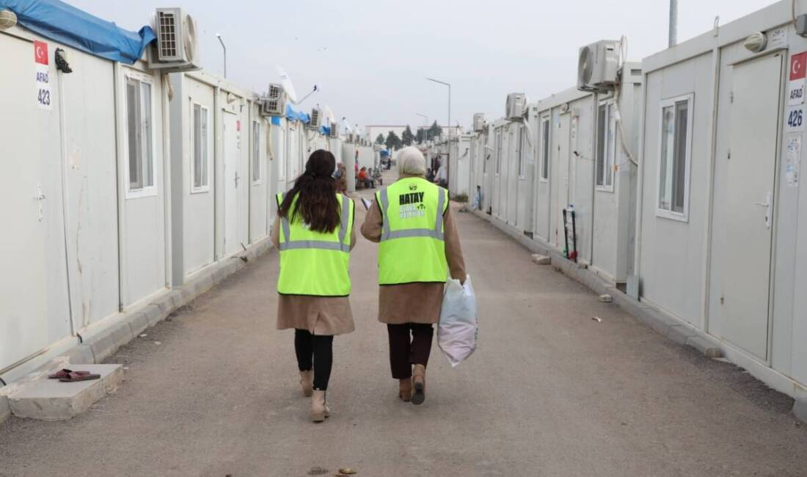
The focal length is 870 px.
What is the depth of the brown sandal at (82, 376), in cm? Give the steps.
Edges: (60, 377), (100, 377)
Actual size ≈ 29.0 cm
Size in the image = 100 - 60 = 40 px
Distance from the camera = focal length × actual size / size in the image = 870 × 29.0 / 40 = 630.8 cm
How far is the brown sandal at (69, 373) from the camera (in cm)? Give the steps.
Edges: (48, 376), (89, 371)
Actual size ≈ 30.3 cm
Size in the image = √((89 - 48)² + (376 - 371)²) = 41 px
Distance from the camera = focal length × actual size / size in the image = 870 × 30.3 / 41 = 643.0 cm
